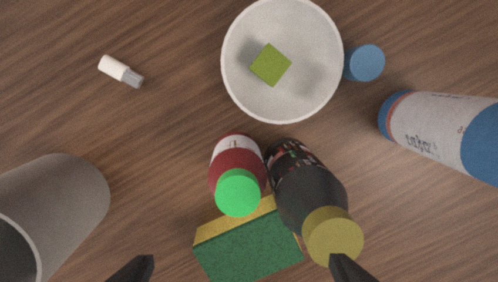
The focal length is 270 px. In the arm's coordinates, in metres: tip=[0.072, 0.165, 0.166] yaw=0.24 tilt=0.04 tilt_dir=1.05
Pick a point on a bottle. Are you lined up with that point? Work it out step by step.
Bottle: pixel (236, 174)
Going straight down, the gripper lands at: (239, 182)
Error right in the picture ≈ -0.002 m
Error up in the picture ≈ 0.006 m
Picture right, in the arm's axes = (cos(yaw), sin(yaw)) = (cos(0.24), sin(0.24)) = (0.971, 0.238)
Picture up, in the arm's axes = (-sin(yaw), cos(yaw)) = (-0.238, 0.971)
Move = error right · picture right + error up · picture up = -0.002 · (0.971, 0.238) + 0.006 · (-0.238, 0.971) = (-0.003, 0.005) m
Target = tip + move = (0.072, 0.165) + (-0.003, 0.005) = (0.069, 0.170) m
Distance to move = √((-0.003)² + 0.005²) = 0.006 m
Lined up (within 0.02 m)? 0.006 < 0.02, so yes
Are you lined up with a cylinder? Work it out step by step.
Cylinder: pixel (363, 63)
Going straight down, the gripper lands at: (239, 182)
Error right in the picture ≈ 0.107 m
Error up in the picture ≈ 0.078 m
Picture right, in the arm's axes = (cos(yaw), sin(yaw)) = (cos(0.24), sin(0.24)) = (0.971, 0.238)
Picture up, in the arm's axes = (-sin(yaw), cos(yaw)) = (-0.238, 0.971)
Move = error right · picture right + error up · picture up = 0.107 · (0.971, 0.238) + 0.078 · (-0.238, 0.971) = (0.085, 0.101) m
Target = tip + move = (0.072, 0.165) + (0.085, 0.101) = (0.157, 0.266) m
Distance to move = √(0.085² + 0.101²) = 0.132 m
Lined up (within 0.02 m)? 0.132 ≥ 0.02, so no
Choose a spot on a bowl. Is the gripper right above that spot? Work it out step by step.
Bowl: pixel (298, 43)
Going straight down, the gripper lands at: (239, 182)
Error right in the picture ≈ 0.055 m
Error up in the picture ≈ 0.095 m
Picture right, in the arm's axes = (cos(yaw), sin(yaw)) = (cos(0.24), sin(0.24)) = (0.971, 0.238)
Picture up, in the arm's axes = (-sin(yaw), cos(yaw)) = (-0.238, 0.971)
Move = error right · picture right + error up · picture up = 0.055 · (0.971, 0.238) + 0.095 · (-0.238, 0.971) = (0.031, 0.105) m
Target = tip + move = (0.072, 0.165) + (0.031, 0.105) = (0.103, 0.270) m
Distance to move = √(0.031² + 0.105²) = 0.109 m
Lined up (within 0.02 m)? 0.109 ≥ 0.02, so no
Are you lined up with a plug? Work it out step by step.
Plug: pixel (120, 71)
Going straight down, the gripper lands at: (239, 182)
Error right in the picture ≈ -0.102 m
Error up in the picture ≈ 0.069 m
Picture right, in the arm's axes = (cos(yaw), sin(yaw)) = (cos(0.24), sin(0.24)) = (0.971, 0.238)
Picture up, in the arm's axes = (-sin(yaw), cos(yaw)) = (-0.238, 0.971)
Move = error right · picture right + error up · picture up = -0.102 · (0.971, 0.238) + 0.069 · (-0.238, 0.971) = (-0.115, 0.043) m
Target = tip + move = (0.072, 0.165) + (-0.115, 0.043) = (-0.043, 0.208) m
Distance to move = √((-0.115)² + 0.043²) = 0.123 m
Lined up (within 0.02 m)? 0.123 ≥ 0.02, so no
